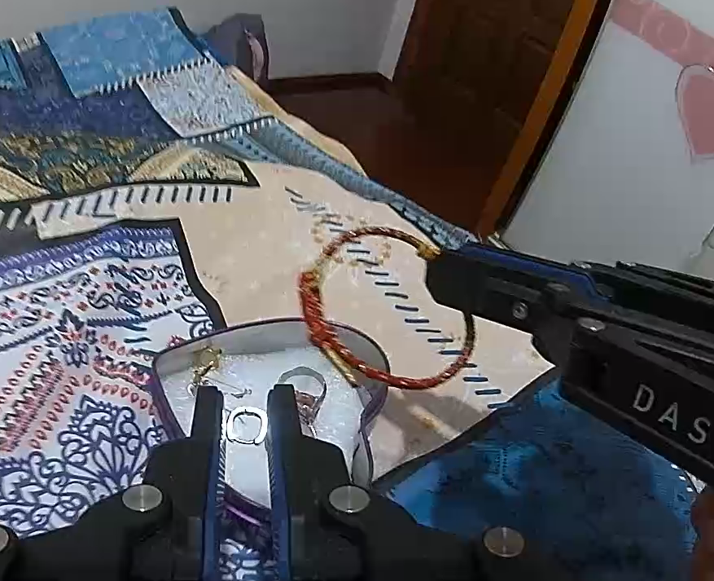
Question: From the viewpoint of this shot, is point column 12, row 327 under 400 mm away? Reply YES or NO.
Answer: YES.

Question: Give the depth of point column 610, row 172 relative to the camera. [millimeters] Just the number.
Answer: 1053

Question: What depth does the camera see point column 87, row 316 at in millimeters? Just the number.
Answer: 211

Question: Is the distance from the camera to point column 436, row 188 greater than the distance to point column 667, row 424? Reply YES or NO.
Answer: YES.

